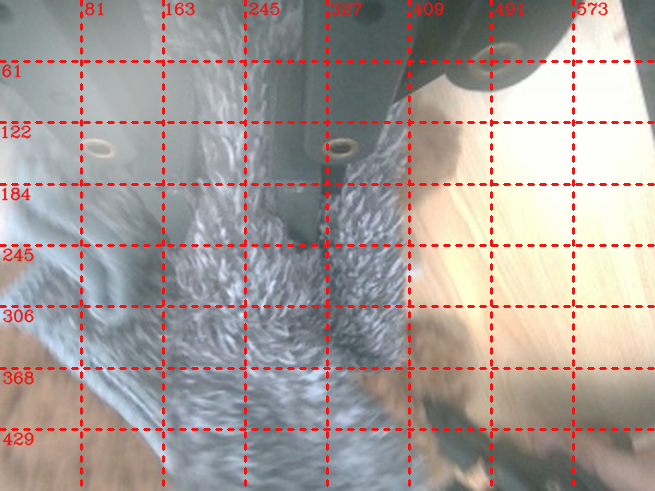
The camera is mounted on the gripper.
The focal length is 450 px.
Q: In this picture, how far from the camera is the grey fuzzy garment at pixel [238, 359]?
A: approximately 3.6 inches
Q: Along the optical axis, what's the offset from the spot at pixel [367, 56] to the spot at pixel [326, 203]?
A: approximately 1.6 inches
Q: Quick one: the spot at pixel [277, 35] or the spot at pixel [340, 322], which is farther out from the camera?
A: the spot at pixel [340, 322]
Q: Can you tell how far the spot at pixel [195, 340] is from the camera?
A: approximately 3.6 inches
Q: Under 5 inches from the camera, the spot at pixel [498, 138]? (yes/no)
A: no
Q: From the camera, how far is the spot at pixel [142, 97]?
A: approximately 2.7 inches
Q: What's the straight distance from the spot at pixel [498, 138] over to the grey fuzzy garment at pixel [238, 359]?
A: approximately 6.4 inches
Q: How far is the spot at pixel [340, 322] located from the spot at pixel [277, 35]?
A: approximately 2.4 inches
